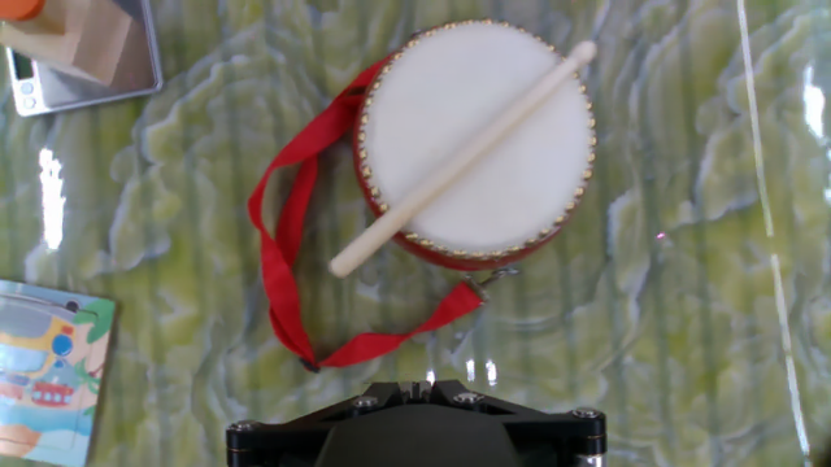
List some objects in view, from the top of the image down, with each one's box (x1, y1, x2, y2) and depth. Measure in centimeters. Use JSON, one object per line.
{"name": "silver digital scale", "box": [6, 0, 162, 117], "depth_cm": 49.9}
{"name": "wooden block", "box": [0, 0, 144, 86], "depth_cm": 44.8}
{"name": "red and white drum", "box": [354, 19, 596, 270], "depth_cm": 39.9}
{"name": "wooden drumstick", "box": [330, 42, 597, 278], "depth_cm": 39.4}
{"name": "colorful children's book", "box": [0, 280, 116, 467], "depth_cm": 50.2}

